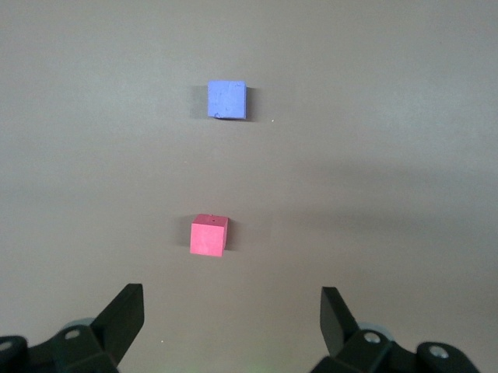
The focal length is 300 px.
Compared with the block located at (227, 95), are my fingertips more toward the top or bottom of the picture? The fingertips are nearer the bottom of the picture than the block located at (227, 95).
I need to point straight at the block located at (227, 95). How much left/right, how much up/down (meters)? 0.030m left and 0.189m up should do it.
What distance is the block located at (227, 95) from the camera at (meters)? Somewhere near 0.500m.
